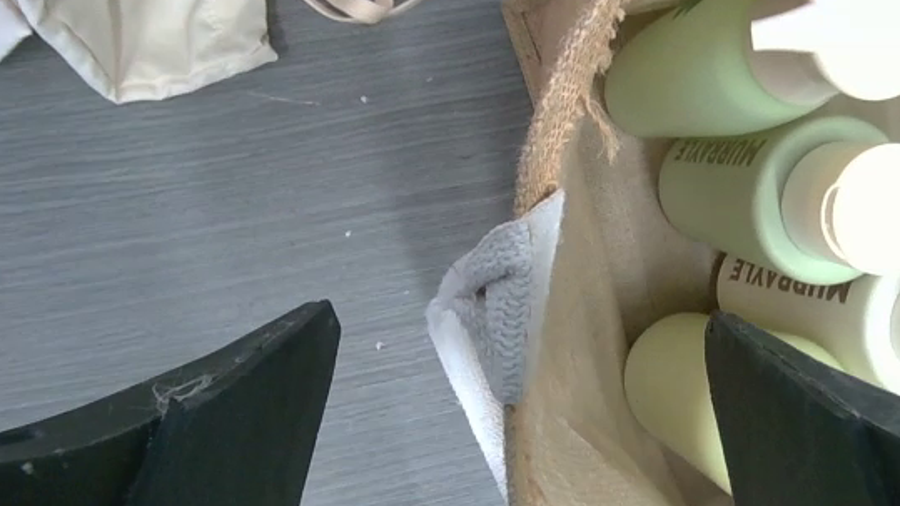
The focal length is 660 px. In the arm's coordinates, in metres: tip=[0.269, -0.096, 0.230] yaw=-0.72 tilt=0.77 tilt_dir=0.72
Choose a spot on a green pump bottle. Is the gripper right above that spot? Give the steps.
Green pump bottle: pixel (713, 75)
Where the gripper would land: (519, 319)
Offset right in the picture ≈ 0.084 m
Offset up in the picture ≈ 0.070 m
Picture right, in the arm's axes = (cos(yaw), sin(yaw)) = (cos(-0.72), sin(-0.72)) = (0.752, -0.659)
Picture up, in the arm's axes = (-sin(yaw), cos(yaw)) = (0.659, 0.752)
Move = offset right * picture right + offset up * picture up = 0.084 * (0.752, -0.659) + 0.070 * (0.659, 0.752) = (0.109, -0.003) m
New position = tip + move = (0.269, -0.096) + (0.109, -0.003) = (0.378, -0.099) m
Distance to move = sqrt(0.109^2 + (-0.003)^2) = 0.109 m
Lined up (within 0.02 m)? 0.109 >= 0.02, so no
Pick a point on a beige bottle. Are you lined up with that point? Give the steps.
Beige bottle: pixel (847, 318)
Where the gripper would land: (519, 319)
Offset right in the picture ≈ 0.147 m
Offset up in the picture ≈ -0.025 m
Picture right, in the arm's axes = (cos(yaw), sin(yaw)) = (cos(-0.72), sin(-0.72)) = (0.752, -0.659)
Picture up, in the arm's axes = (-sin(yaw), cos(yaw)) = (0.659, 0.752)
Move = offset right * picture right + offset up * picture up = 0.147 * (0.752, -0.659) + (-0.025) * (0.659, 0.752) = (0.094, -0.116) m
New position = tip + move = (0.269, -0.096) + (0.094, -0.116) = (0.363, -0.212) m
Distance to move = sqrt(0.094^2 + (-0.116)^2) = 0.149 m
Lined up (within 0.02 m)? 0.149 >= 0.02, so no
